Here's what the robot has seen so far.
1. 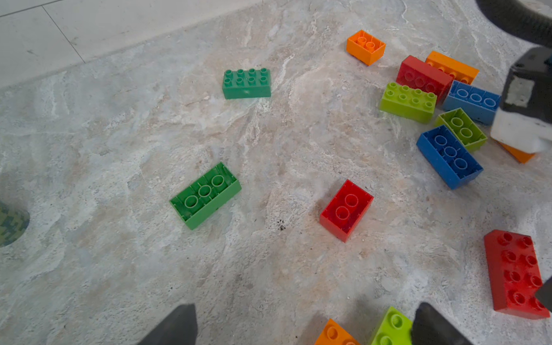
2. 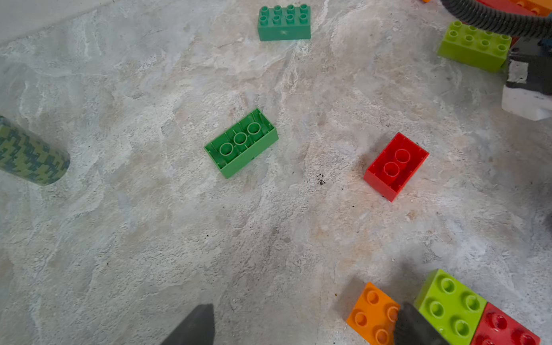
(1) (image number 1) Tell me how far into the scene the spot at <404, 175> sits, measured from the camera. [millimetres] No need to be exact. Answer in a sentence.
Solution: The range from the camera to the spot at <404, 175> is 283mm.
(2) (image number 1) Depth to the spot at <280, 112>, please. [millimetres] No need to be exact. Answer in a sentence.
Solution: The z-distance from the camera to the spot at <280, 112> is 348mm.
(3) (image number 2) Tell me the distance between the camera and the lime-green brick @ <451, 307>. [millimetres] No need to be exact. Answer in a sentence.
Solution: The lime-green brick @ <451, 307> sits 158mm from the camera.
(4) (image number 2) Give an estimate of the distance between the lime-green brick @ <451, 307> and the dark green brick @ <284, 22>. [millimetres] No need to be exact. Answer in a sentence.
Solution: A straight line from the lime-green brick @ <451, 307> to the dark green brick @ <284, 22> would be 302mm long.
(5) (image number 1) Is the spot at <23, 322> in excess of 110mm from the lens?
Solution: Yes.
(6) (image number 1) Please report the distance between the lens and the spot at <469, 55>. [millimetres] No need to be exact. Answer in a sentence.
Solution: From where the picture was taken, the spot at <469, 55> is about 361mm away.
